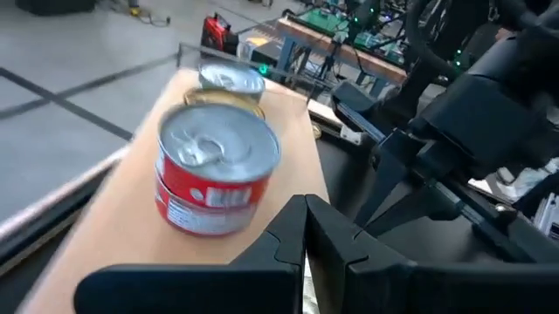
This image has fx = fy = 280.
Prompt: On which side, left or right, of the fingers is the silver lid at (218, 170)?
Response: Left

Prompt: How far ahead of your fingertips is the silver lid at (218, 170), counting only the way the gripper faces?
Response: 71 millimeters

